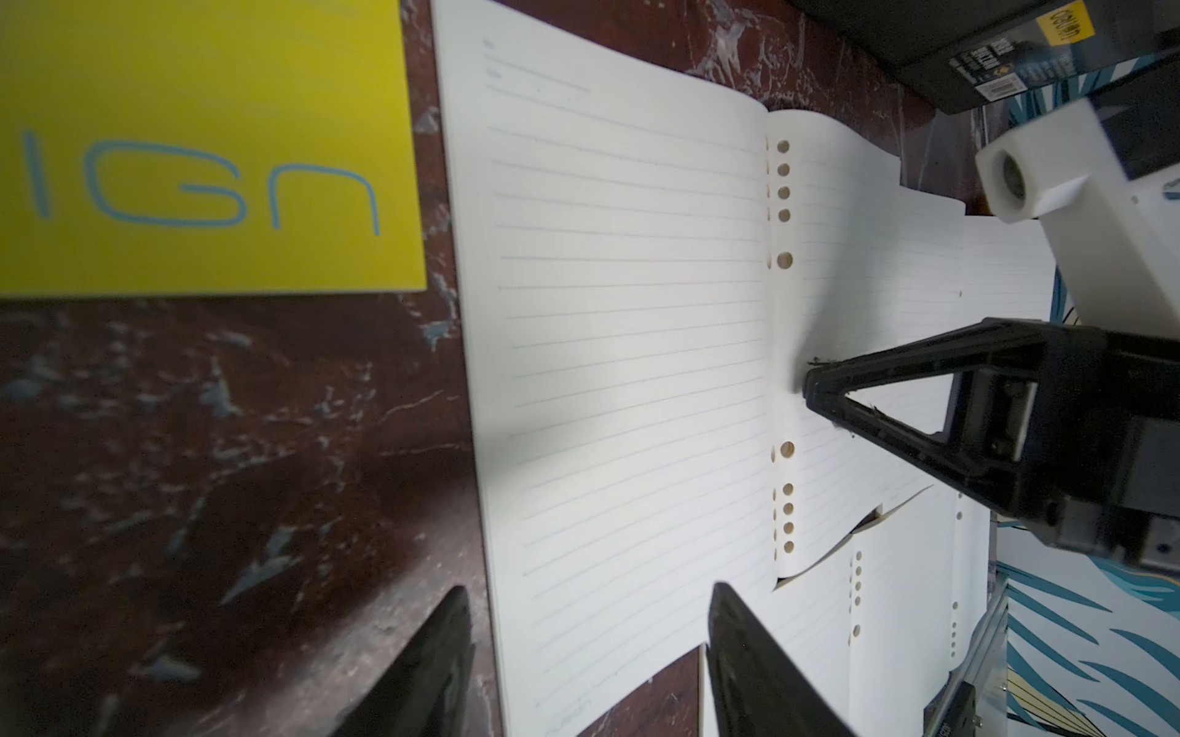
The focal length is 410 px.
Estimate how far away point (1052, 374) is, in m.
0.150
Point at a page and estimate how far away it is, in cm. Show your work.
Position in the image: (608, 157)
Endpoints: (597, 47), (650, 676)
Apparent span = √((650 − 597)² + (676 − 47)²) = 631 px
True span ≈ 21.4 cm
Distance from the camera = focal length × true span / apparent span = 410 × 21.4 / 631 = 13.9 cm
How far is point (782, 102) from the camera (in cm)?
19.7
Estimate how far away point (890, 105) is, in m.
0.272
